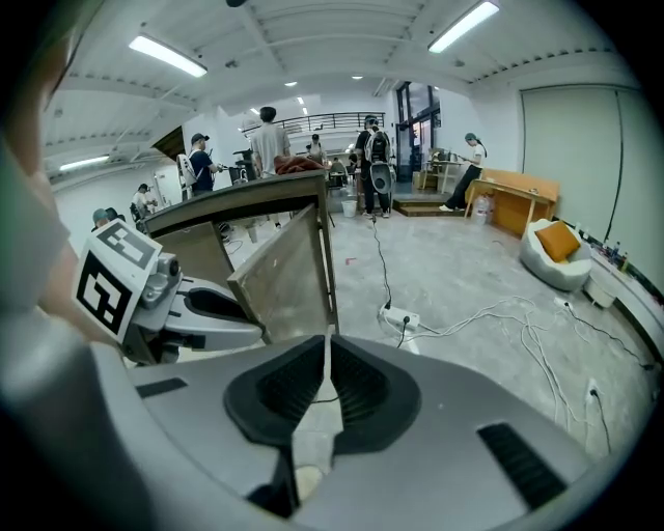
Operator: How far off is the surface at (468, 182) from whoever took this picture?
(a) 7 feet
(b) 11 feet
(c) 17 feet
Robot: (a) 7 feet
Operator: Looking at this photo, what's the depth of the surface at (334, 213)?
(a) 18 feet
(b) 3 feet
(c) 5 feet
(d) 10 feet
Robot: (d) 10 feet
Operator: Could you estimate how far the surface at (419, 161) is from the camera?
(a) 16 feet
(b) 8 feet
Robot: (a) 16 feet
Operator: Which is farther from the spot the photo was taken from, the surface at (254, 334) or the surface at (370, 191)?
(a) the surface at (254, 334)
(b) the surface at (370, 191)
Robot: (b) the surface at (370, 191)
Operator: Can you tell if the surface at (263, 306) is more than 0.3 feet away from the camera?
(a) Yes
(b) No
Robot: (a) Yes
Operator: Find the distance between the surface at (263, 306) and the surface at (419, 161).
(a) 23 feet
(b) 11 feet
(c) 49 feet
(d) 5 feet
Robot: (a) 23 feet
